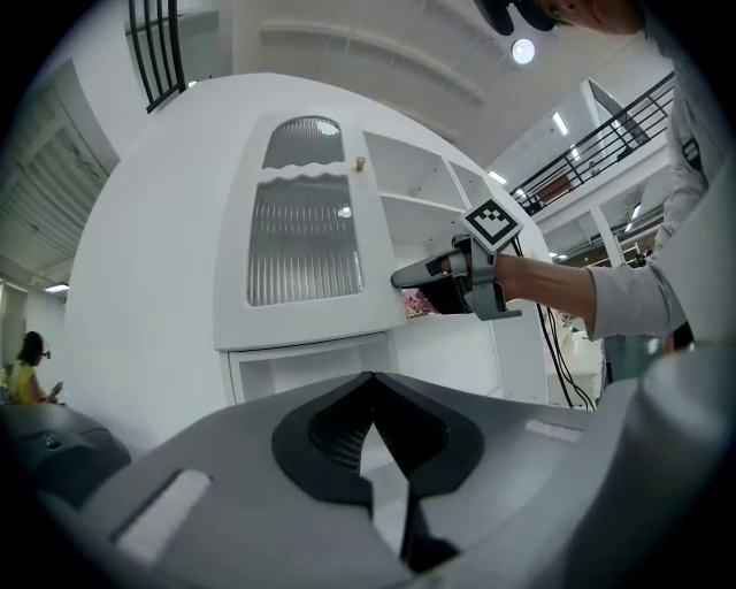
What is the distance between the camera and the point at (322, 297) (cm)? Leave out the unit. 27
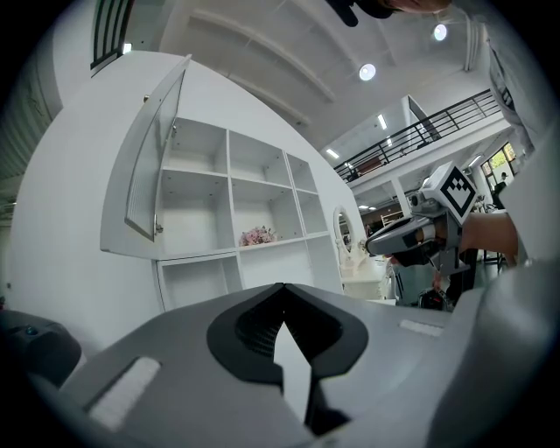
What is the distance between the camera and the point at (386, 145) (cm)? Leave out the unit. 329
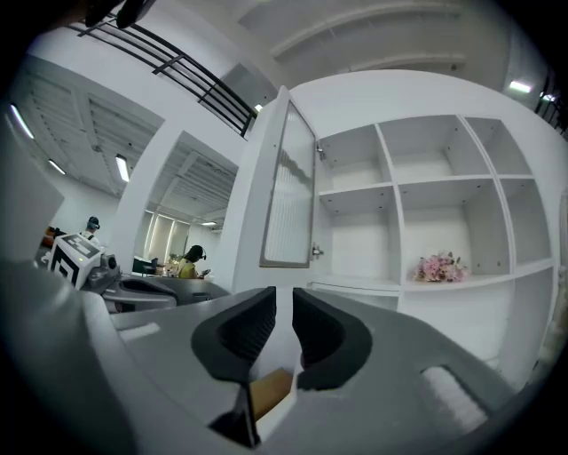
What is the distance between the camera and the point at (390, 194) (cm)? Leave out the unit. 39
